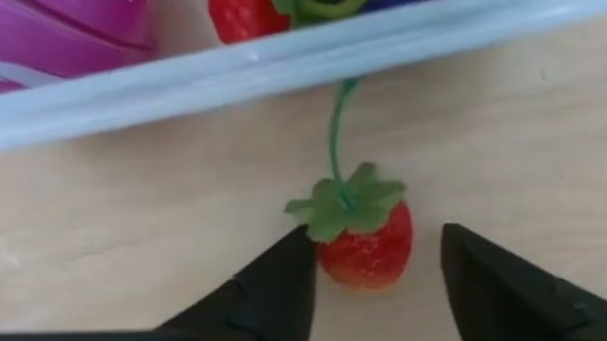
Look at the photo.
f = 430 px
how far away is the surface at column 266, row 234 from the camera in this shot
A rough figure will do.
12 cm
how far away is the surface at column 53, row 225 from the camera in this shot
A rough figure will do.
12 cm
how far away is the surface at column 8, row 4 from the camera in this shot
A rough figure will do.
8 cm
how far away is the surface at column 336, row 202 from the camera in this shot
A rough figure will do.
10 cm
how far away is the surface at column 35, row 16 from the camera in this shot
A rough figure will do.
8 cm
